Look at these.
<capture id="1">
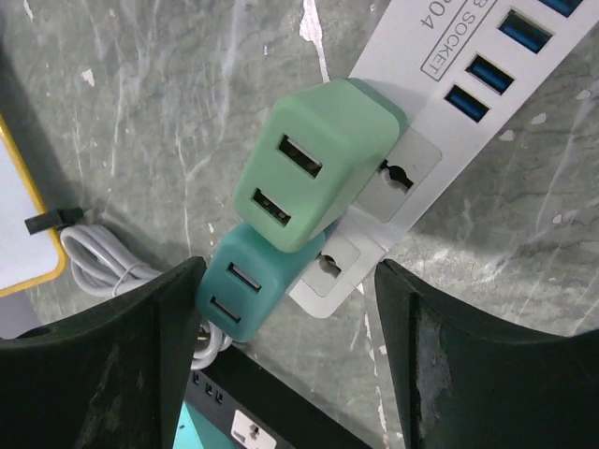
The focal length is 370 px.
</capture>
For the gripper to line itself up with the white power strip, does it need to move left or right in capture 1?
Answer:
right
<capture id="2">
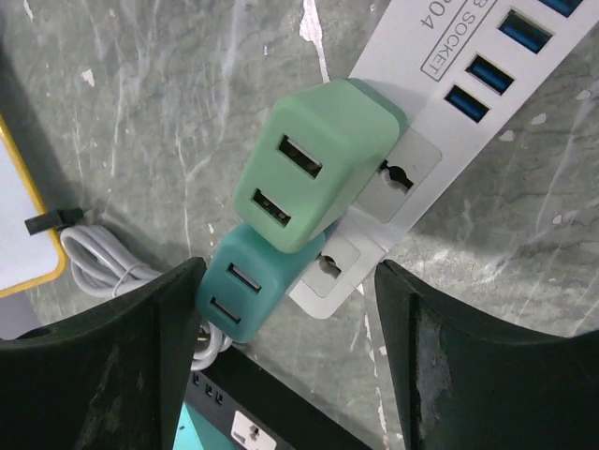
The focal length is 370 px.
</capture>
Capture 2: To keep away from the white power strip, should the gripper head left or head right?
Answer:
left
